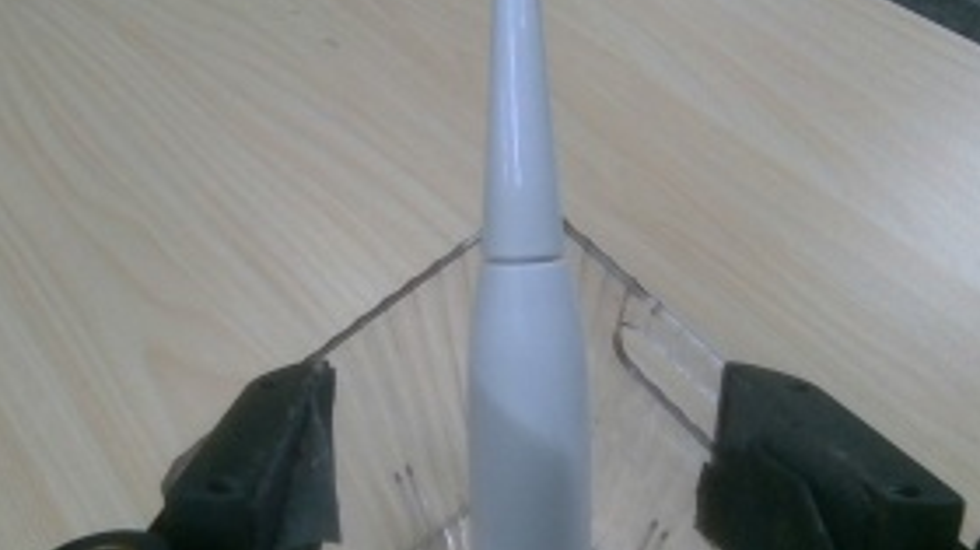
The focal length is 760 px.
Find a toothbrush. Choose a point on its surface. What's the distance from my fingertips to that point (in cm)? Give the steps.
Where the fingertips would meet: at (513, 408), depth: about 11.2 cm
Toothbrush: at (530, 373), depth: about 13.1 cm
Forward = object depth - fingertip depth = 13.1 - 11.2 = 1.9 cm
Right of the fingertips: about 0.4 cm
Down from the fingertips: about -0.5 cm
Straight-line distance = sqrt(forward^2 + right^2 + down^2) = sqrt(1.9^2 + 0.4^2 + (-0.5)^2) = 2.0 cm
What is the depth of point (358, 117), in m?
0.33
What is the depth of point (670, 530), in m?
0.18
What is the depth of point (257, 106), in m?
0.34
